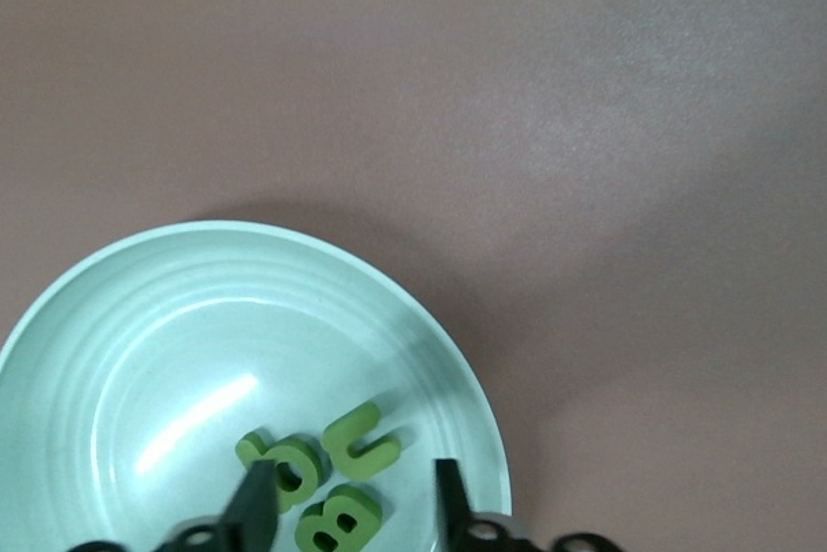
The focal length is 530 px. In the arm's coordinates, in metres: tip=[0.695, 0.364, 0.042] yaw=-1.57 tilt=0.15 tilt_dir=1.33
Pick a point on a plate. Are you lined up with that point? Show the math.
Plate: at (191, 337)
Spot straight below the gripper: (371, 445)
Gap right in the picture ≈ -0.071 m
Gap up in the picture ≈ 0.038 m
Picture right, in the arm's axes = (cos(yaw), sin(yaw)) = (cos(-1.57), sin(-1.57)) = (0.001, -1.000)
Picture up, in the arm's axes = (-sin(yaw), cos(yaw)) = (1.000, 0.001)
Move = gap right · picture right + gap up · picture up = -0.071 · (0.001, -1.000) + 0.038 · (1.000, 0.001) = (0.038, 0.071) m
New position = tip + move = (0.695, 0.364) + (0.038, 0.071) = (0.733, 0.435) m
Length of the move = √(0.038² + 0.071²) = 0.081 m
Lined up (within 0.02 m)? 0.081 ≥ 0.02, so no
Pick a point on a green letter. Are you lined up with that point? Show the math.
Green letter: at (339, 526)
Spot straight below the gripper: (371, 445)
Gap right in the picture ≈ -0.013 m
Gap up in the picture ≈ -0.033 m
Picture right, in the arm's axes = (cos(yaw), sin(yaw)) = (cos(-1.57), sin(-1.57)) = (0.001, -1.000)
Picture up, in the arm's axes = (-sin(yaw), cos(yaw)) = (1.000, 0.001)
Move = gap right · picture right + gap up · picture up = -0.013 · (0.001, -1.000) + (-0.033) · (1.000, 0.001) = (-0.033, 0.013) m
New position = tip + move = (0.695, 0.364) + (-0.033, 0.013) = (0.662, 0.377) m
Length of the move = √((-0.033)² + 0.013²) = 0.035 m
Lined up (within 0.02 m)? 0.035 ≥ 0.02, so no
